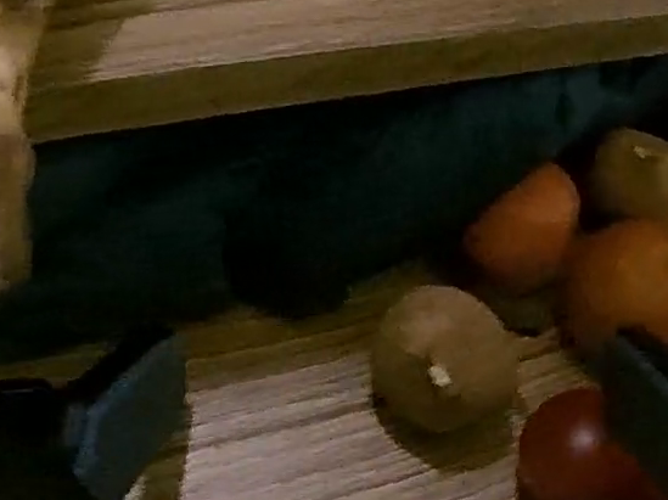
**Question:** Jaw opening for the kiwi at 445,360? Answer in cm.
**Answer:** Around 2.7 cm.

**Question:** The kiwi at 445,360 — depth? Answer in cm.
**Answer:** Around 15.7 cm.

